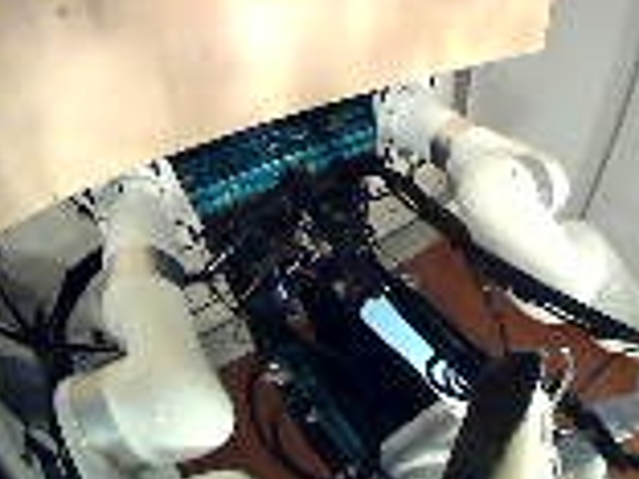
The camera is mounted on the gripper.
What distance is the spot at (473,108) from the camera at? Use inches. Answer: 52.3 inches
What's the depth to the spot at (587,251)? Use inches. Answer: 9.2 inches
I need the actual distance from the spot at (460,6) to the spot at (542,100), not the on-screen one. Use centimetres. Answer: 90.4 centimetres
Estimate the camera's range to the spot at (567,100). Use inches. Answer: 32.6 inches
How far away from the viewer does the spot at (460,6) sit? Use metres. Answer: 0.356 metres
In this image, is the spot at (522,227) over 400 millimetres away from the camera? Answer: nope
